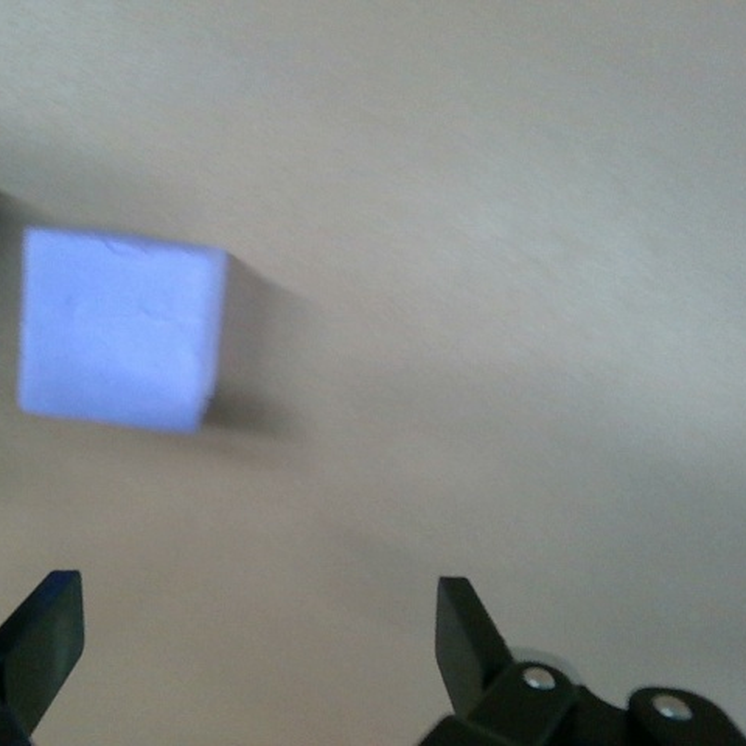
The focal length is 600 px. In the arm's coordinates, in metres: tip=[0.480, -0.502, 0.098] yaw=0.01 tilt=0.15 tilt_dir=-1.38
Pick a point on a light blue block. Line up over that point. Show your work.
Light blue block: at (123, 310)
Spot straight below the gripper: (268, 464)
Gap right in the picture ≈ -0.041 m
Gap up in the picture ≈ 0.076 m
Picture right, in the arm's axes = (cos(yaw), sin(yaw)) = (cos(0.01), sin(0.01)) = (1.000, 0.010)
Picture up, in the arm's axes = (-sin(yaw), cos(yaw)) = (-0.010, 1.000)
Move = gap right × picture right + gap up × picture up = -0.041 × (1.000, 0.010) + 0.076 × (-0.010, 1.000) = (-0.042, 0.076) m
Target = tip + move = (0.480, -0.502) + (-0.042, 0.076) = (0.438, -0.426) m
Distance to move = √((-0.042)² + 0.076²) = 0.087 m
Lined up already (within 0.02 m)? 0.087 ≥ 0.02, so no
